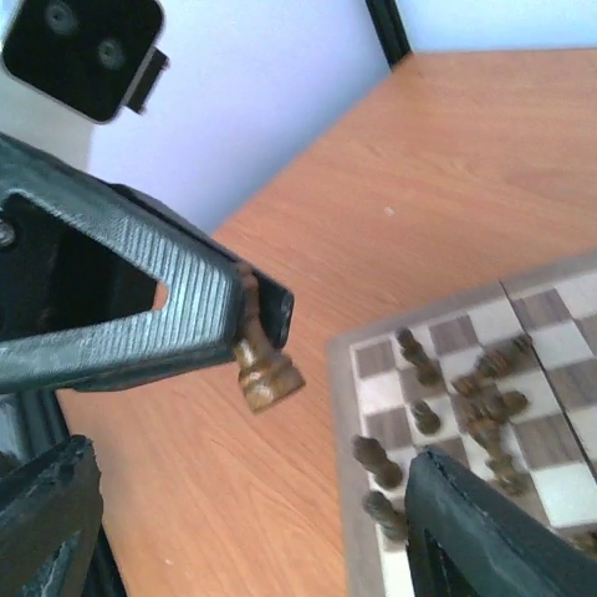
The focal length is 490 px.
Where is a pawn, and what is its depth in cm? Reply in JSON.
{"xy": [427, 419], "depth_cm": 30.5}
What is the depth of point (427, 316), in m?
0.375
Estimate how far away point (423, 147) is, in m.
0.560
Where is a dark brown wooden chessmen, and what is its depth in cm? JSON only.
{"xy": [429, 376], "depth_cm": 33.4}
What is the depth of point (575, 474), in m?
0.259
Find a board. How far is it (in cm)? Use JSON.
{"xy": [578, 440], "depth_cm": 27.0}
